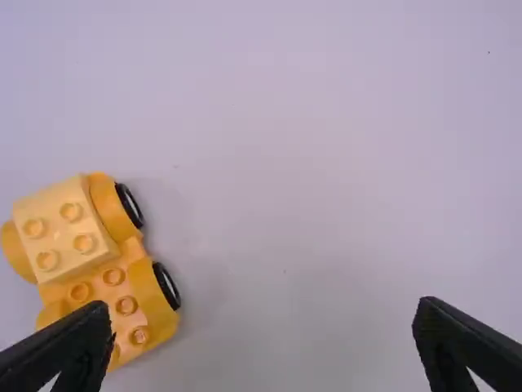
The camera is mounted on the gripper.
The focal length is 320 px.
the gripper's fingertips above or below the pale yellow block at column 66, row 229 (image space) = below
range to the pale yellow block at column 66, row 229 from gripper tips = 10.5 centimeters
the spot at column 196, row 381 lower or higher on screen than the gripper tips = lower
